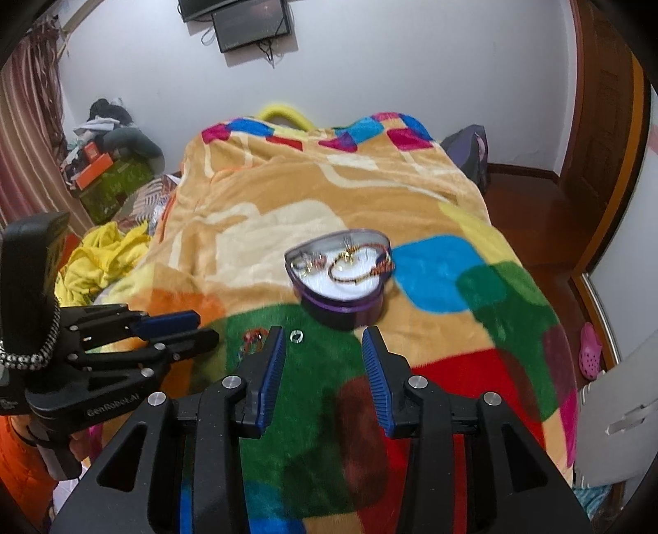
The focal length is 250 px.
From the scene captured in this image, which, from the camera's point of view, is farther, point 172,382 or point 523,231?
point 523,231

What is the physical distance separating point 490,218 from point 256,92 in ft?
4.884

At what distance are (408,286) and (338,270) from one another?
0.218ft

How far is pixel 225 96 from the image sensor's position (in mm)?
1171

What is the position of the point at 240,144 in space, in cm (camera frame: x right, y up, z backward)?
(-21.2, 33.7, -59.0)

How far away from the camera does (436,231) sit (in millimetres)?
266

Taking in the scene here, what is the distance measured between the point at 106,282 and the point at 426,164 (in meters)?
0.884

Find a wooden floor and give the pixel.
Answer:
(530, 193)

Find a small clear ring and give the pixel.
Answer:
[296, 336]

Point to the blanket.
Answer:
[288, 197]

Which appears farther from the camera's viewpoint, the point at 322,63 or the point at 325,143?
the point at 322,63

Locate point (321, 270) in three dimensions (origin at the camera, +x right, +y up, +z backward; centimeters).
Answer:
(0.0, 0.2, -23.4)

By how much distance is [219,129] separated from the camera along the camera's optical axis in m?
0.612

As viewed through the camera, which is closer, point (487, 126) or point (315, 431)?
point (315, 431)

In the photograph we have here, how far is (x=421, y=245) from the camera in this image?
257 millimetres

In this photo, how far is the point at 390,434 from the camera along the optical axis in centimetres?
6.5

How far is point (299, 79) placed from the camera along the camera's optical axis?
1105 mm

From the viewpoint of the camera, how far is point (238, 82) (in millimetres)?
1107

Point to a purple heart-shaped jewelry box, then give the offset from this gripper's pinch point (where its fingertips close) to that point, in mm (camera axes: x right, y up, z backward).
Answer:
(341, 283), offset (16, 27, -78)

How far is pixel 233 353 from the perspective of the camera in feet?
0.677

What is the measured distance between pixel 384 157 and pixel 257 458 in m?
0.667
